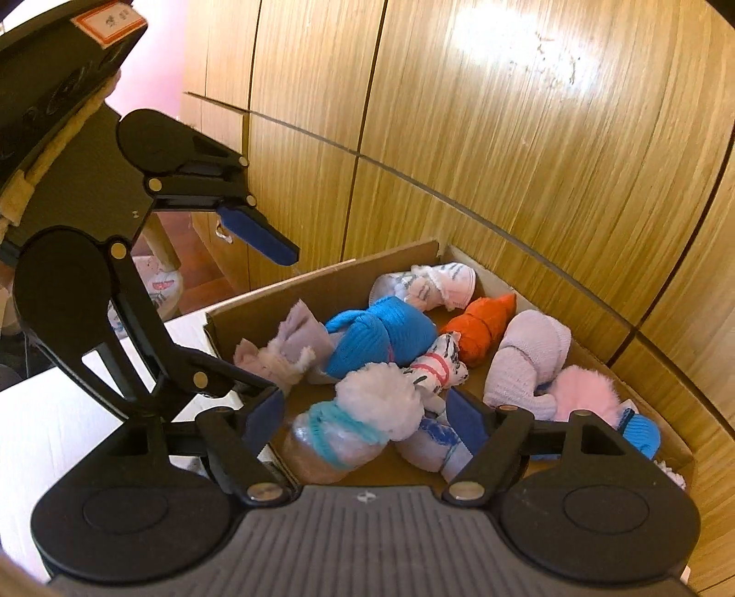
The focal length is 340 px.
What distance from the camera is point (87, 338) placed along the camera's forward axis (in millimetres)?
81

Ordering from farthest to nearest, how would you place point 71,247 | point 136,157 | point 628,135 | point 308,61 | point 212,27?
point 212,27 → point 308,61 → point 628,135 → point 136,157 → point 71,247

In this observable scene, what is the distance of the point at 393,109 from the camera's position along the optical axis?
29.0 centimetres

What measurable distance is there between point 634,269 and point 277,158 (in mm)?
481

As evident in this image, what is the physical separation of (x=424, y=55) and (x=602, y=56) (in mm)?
155

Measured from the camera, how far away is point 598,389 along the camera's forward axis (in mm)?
177

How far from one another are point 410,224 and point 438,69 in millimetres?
152

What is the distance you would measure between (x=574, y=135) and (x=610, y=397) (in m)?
0.173

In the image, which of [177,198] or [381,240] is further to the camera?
[381,240]

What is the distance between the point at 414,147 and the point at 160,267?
0.543 meters

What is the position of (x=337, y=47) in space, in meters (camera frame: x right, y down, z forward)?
(-0.031, -0.294, 0.312)

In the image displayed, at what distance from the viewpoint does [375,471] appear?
16.5 cm

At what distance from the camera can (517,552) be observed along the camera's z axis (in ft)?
0.128

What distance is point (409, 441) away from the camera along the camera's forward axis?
0.163 metres

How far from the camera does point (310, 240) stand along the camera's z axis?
0.482 meters

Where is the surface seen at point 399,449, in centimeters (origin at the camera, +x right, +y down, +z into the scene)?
(1.9, 7.6, 17.0)

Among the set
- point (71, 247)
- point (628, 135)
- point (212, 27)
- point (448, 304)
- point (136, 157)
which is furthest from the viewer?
point (212, 27)

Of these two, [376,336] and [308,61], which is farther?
[308,61]

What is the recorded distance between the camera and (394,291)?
251 mm

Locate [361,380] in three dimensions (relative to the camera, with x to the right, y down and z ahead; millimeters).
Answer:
(-1, 31, 137)

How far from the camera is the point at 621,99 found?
14.1 cm

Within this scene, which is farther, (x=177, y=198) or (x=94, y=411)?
(x=94, y=411)

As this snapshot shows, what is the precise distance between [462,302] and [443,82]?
7.26 inches
